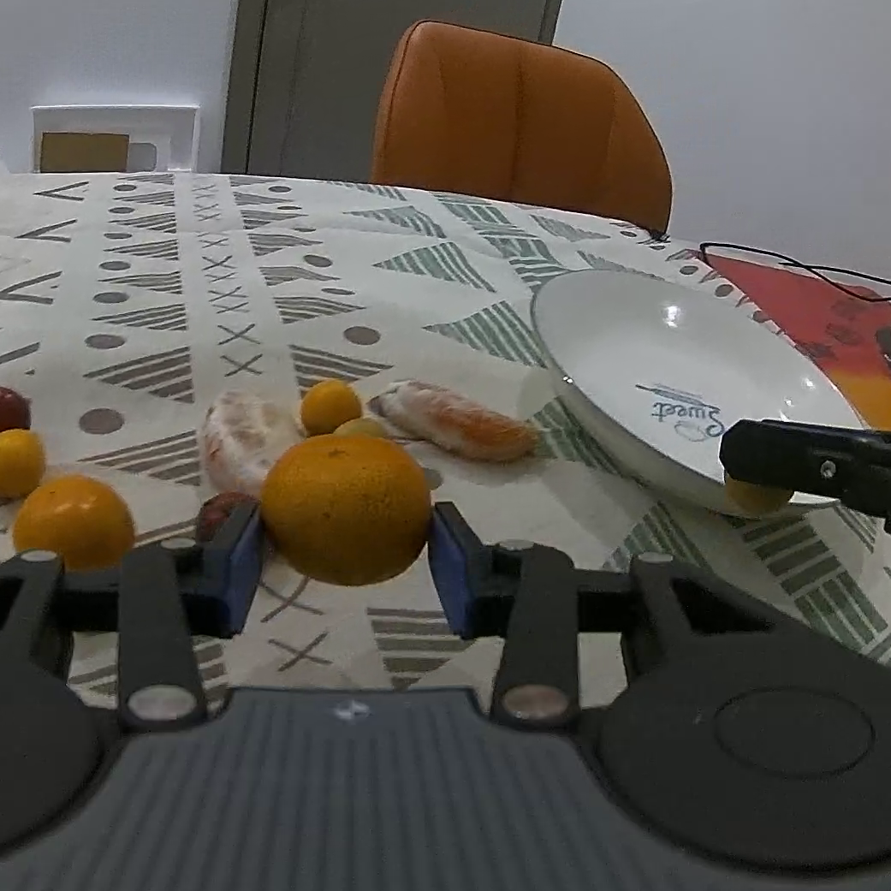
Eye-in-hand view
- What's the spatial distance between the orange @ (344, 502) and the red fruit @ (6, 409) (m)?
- Just about 0.151 m.
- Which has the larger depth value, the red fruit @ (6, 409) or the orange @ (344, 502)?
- The red fruit, I'd say.
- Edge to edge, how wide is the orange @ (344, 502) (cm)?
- That'd be about 3.8 cm.
